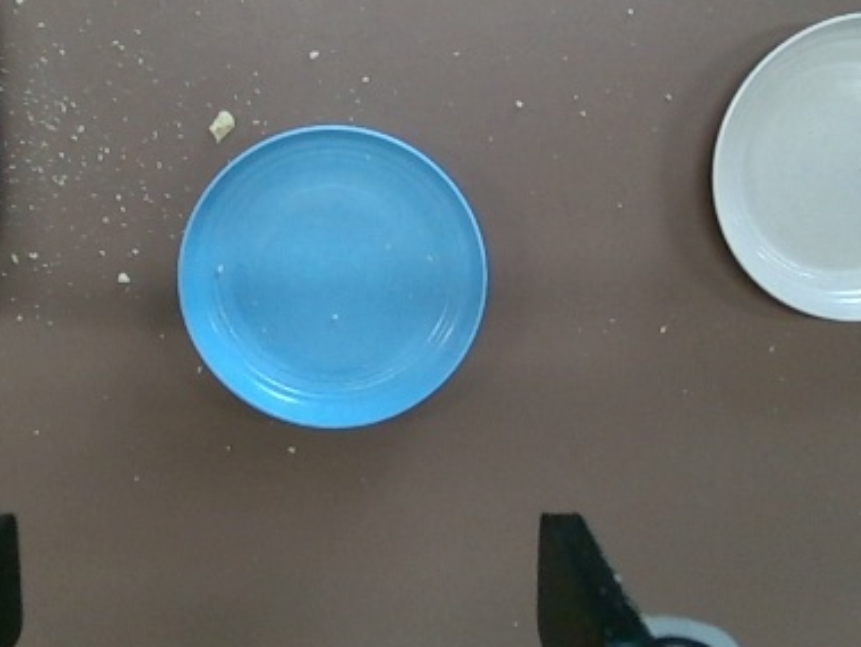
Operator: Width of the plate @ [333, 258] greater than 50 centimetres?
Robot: no
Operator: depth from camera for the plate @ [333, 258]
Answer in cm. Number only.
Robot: 58.5
